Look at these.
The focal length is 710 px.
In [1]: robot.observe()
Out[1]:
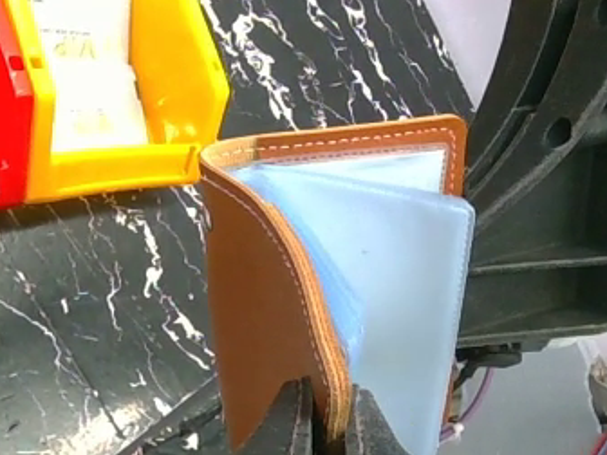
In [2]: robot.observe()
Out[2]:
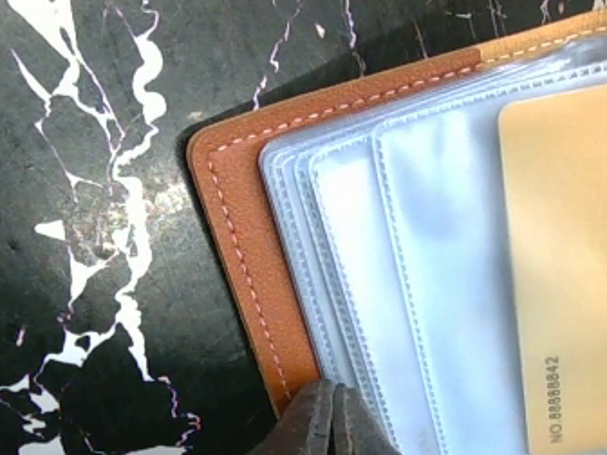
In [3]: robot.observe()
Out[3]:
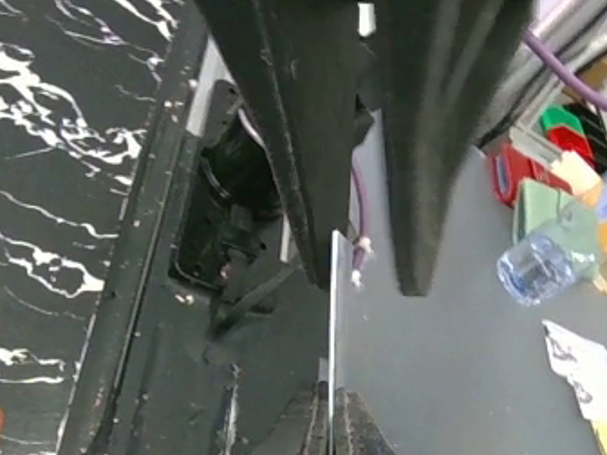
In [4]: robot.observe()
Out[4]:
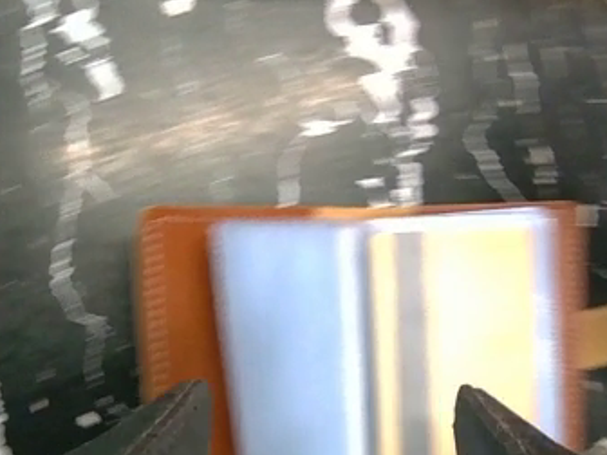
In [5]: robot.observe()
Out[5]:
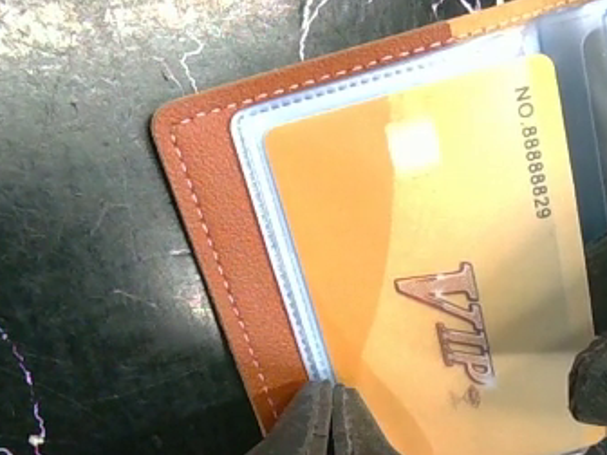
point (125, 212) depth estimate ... 5.3in
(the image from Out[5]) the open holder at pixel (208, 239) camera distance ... 5.4in
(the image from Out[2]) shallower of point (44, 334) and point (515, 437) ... point (44, 334)
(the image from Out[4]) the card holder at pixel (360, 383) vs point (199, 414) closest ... point (199, 414)
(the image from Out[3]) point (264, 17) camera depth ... 5.7in
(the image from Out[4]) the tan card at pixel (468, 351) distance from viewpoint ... 9.2in
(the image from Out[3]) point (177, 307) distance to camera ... 16.5in
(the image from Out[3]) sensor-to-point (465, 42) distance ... 6.0in
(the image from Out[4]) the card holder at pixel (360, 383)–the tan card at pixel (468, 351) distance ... 1.5in
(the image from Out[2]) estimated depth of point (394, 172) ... 5.1in
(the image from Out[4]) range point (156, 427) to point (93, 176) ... 5.1in
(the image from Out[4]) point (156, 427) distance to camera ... 4.4in
